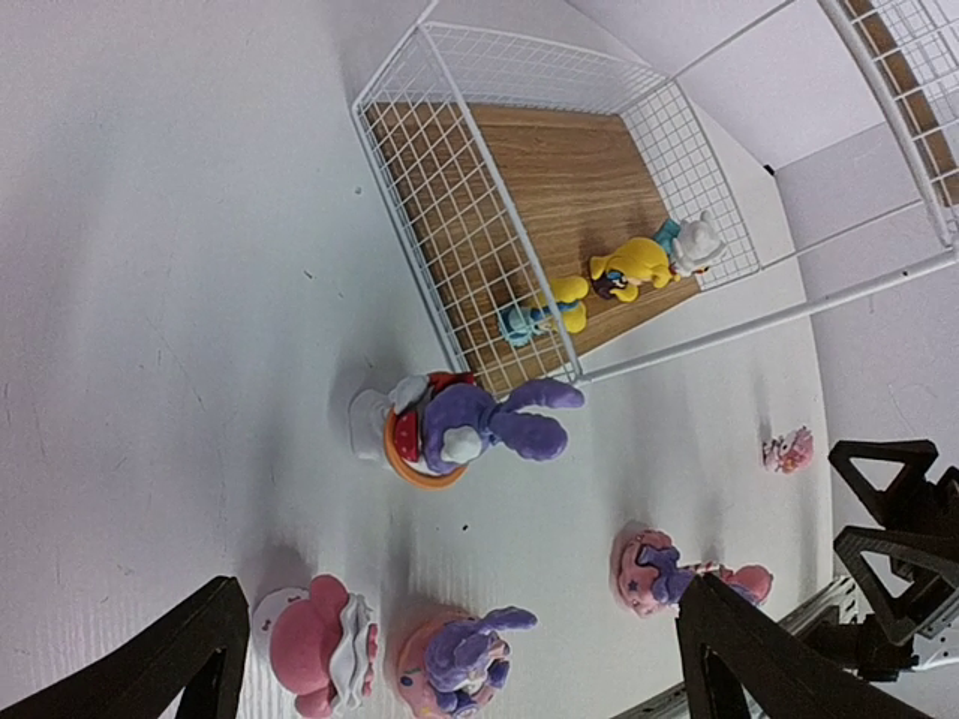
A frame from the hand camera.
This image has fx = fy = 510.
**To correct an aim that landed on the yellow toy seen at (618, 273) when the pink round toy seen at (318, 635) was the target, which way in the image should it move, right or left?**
left

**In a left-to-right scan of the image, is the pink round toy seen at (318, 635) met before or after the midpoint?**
before

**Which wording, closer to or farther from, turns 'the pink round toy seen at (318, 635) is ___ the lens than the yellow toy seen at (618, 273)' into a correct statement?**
closer to

